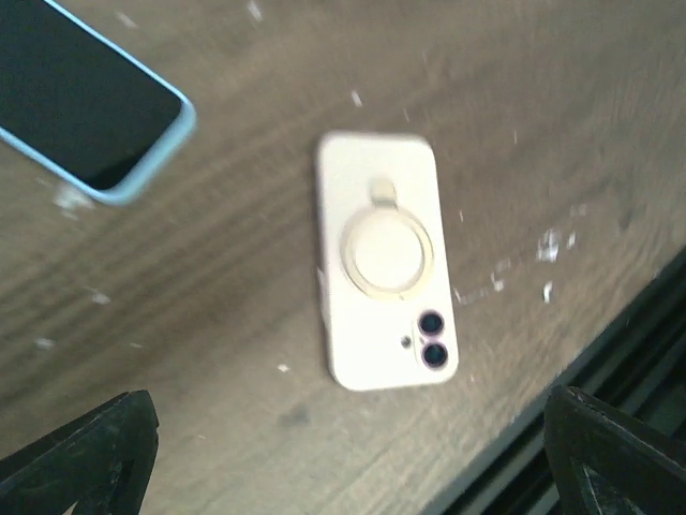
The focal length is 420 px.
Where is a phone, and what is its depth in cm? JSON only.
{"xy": [84, 109], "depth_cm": 22.1}
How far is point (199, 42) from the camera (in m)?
0.256
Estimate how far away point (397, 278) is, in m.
0.247
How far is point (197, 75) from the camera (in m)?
0.252
